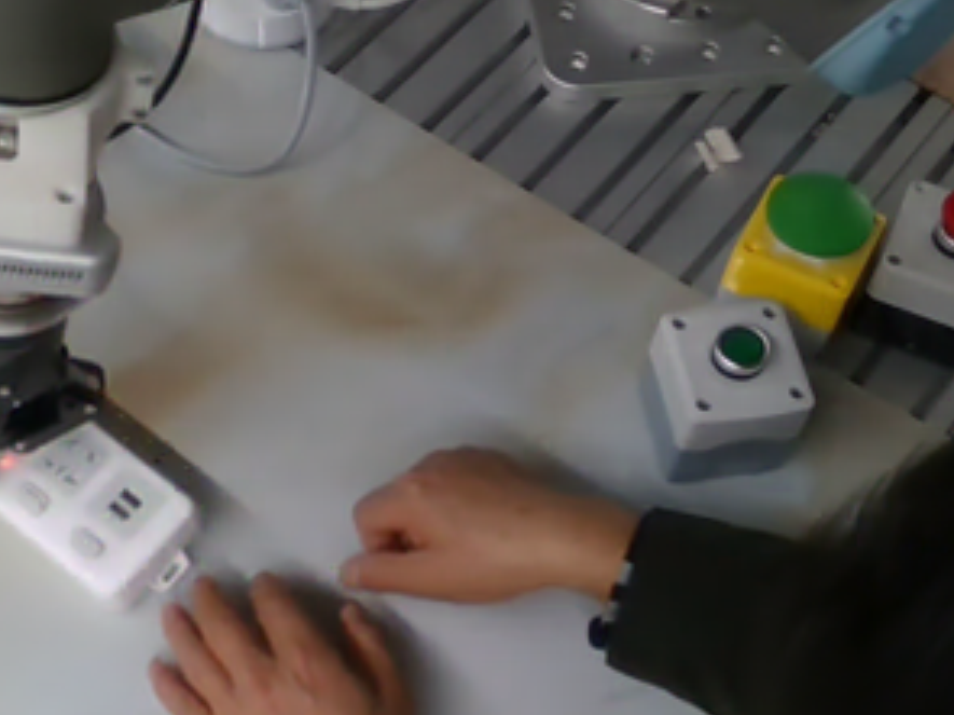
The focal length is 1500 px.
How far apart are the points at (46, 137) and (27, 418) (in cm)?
22.9
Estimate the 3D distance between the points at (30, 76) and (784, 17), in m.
0.53
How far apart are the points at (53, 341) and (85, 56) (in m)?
0.17
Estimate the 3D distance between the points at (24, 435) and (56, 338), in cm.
10.3
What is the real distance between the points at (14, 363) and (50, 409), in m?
0.10
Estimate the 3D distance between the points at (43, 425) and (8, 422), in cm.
2.2
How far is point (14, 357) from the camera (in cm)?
66.1
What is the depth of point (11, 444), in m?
0.76
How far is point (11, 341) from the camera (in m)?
0.65
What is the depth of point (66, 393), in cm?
74.6
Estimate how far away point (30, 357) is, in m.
0.67
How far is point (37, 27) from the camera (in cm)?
51.4
